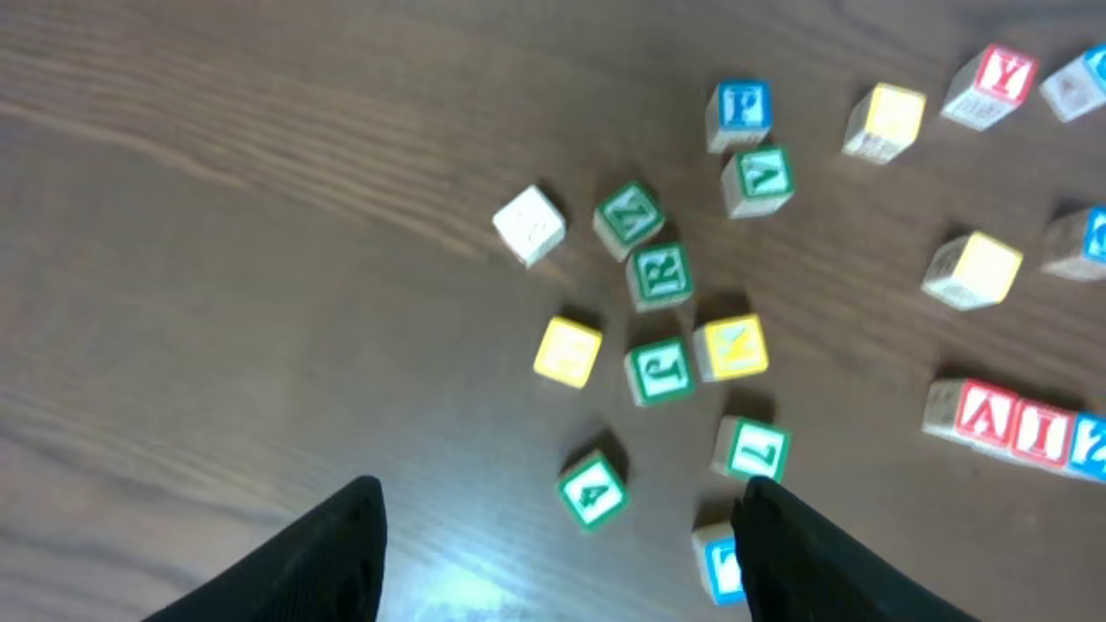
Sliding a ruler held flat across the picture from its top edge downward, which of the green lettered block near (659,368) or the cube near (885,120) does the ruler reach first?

the cube

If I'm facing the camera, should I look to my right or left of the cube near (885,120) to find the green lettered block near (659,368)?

right

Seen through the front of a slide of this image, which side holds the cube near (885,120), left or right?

right

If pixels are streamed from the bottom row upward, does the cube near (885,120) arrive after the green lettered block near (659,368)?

yes

